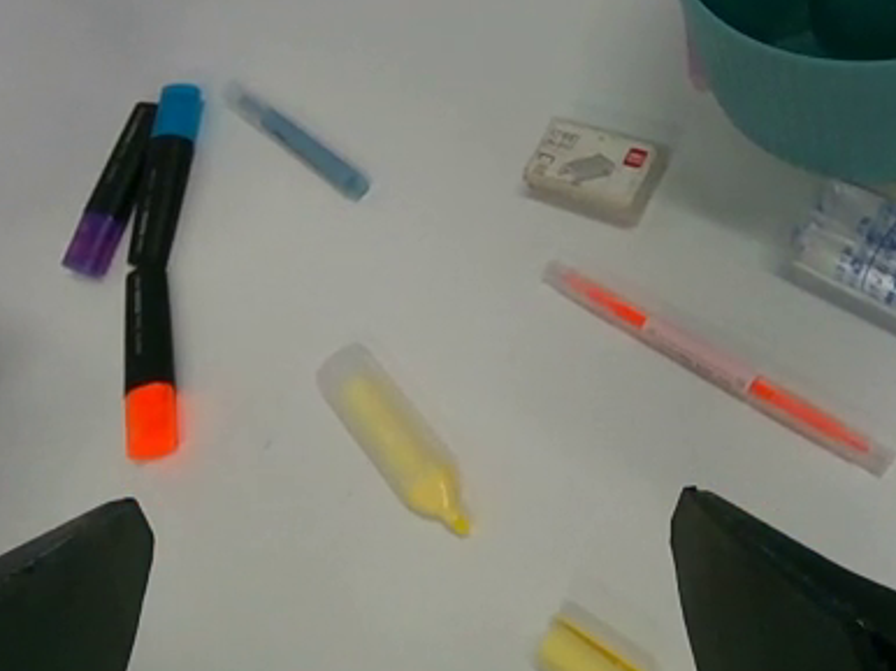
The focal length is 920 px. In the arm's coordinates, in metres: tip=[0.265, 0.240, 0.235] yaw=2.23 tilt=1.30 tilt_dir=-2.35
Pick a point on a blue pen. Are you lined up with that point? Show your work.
Blue pen: at (258, 112)
Going straight down, the gripper lands at: (680, 657)
Gap right in the picture ≈ -0.187 m
Gap up in the picture ≈ 0.291 m
Picture right, in the arm's axes = (cos(yaw), sin(yaw)) = (cos(2.23), sin(2.23)) = (-0.612, 0.790)
Picture up, in the arm's axes = (-sin(yaw), cos(yaw)) = (-0.790, -0.612)
Move = gap right × picture right + gap up × picture up = -0.187 × (-0.612, 0.790) + 0.291 × (-0.790, -0.612) = (-0.115, -0.326) m
Target = tip + move = (0.265, 0.240) + (-0.115, -0.326) = (0.150, -0.086) m
Length of the move = √((-0.115)² + (-0.326)²) = 0.346 m
Lined up (within 0.02 m)? 0.346 ≥ 0.02, so no
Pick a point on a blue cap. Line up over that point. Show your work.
Blue cap: at (182, 105)
Going straight down, the gripper lands at: (680, 657)
Gap right in the picture ≈ -0.232 m
Gap up in the picture ≈ 0.303 m
Picture right, in the arm's axes = (cos(yaw), sin(yaw)) = (cos(2.23), sin(2.23)) = (-0.612, 0.790)
Picture up, in the arm's axes = (-sin(yaw), cos(yaw)) = (-0.790, -0.612)
Move = gap right × picture right + gap up × picture up = -0.232 × (-0.612, 0.790) + 0.303 × (-0.790, -0.612) = (-0.097, -0.369) m
Target = tip + move = (0.265, 0.240) + (-0.097, -0.369) = (0.168, -0.129) m
Length of the move = √((-0.097)² + (-0.369)²) = 0.382 m
Already lined up (within 0.02 m)? 0.382 ≥ 0.02, so no
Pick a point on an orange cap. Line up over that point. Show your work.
Orange cap: at (149, 402)
Going straight down, the gripper lands at: (680, 657)
Gap right in the picture ≈ -0.237 m
Gap up in the picture ≈ 0.130 m
Picture right, in the arm's axes = (cos(yaw), sin(yaw)) = (cos(2.23), sin(2.23)) = (-0.612, 0.790)
Picture up, in the arm's axes = (-sin(yaw), cos(yaw)) = (-0.790, -0.612)
Move = gap right × picture right + gap up × picture up = -0.237 × (-0.612, 0.790) + 0.130 × (-0.790, -0.612) = (0.042, -0.267) m
Target = tip + move = (0.265, 0.240) + (0.042, -0.267) = (0.307, -0.027) m
Length of the move = √(0.042² + (-0.267)²) = 0.270 m
Already lined up (within 0.02 m)? 0.270 ≥ 0.02, so no
